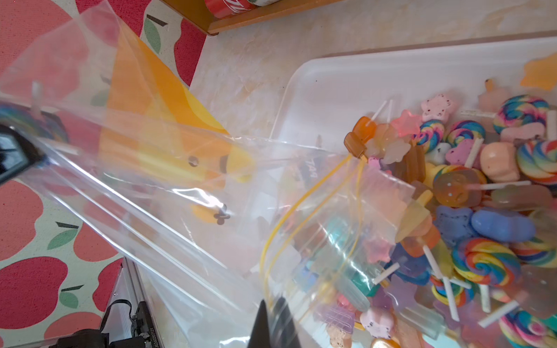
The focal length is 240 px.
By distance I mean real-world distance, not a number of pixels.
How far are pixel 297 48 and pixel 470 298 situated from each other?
1.030ft

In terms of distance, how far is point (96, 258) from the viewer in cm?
60.9

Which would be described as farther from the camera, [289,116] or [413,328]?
[289,116]

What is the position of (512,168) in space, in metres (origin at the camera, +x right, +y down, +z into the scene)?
(0.128, -0.003, 0.134)

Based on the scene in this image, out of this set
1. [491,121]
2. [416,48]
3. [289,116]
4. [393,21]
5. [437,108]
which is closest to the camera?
[491,121]

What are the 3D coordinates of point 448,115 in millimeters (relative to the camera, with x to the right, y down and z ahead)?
(129, -41, 185)

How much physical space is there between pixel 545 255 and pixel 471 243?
0.094 feet

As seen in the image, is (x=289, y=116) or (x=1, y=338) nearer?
(x=289, y=116)

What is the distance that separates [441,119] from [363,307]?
0.145 m

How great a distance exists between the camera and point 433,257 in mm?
139

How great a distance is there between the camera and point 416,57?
0.214m

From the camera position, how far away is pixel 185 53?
23.69 inches

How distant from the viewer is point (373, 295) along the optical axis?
0.177m

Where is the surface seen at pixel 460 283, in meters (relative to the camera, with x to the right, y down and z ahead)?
(0.105, 0.060, 0.140)

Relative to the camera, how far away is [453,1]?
20.8 cm

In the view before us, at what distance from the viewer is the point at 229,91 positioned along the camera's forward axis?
0.438 m

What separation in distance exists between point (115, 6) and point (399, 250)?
0.659 m

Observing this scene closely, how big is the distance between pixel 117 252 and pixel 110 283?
0.095 meters

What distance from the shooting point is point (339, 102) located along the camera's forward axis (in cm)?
26.1

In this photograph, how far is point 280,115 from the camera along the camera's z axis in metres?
0.315

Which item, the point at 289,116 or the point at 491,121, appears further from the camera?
the point at 289,116

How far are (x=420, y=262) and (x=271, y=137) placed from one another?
219mm

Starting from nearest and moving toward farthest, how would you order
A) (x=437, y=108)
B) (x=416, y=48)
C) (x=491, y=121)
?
(x=491, y=121)
(x=437, y=108)
(x=416, y=48)
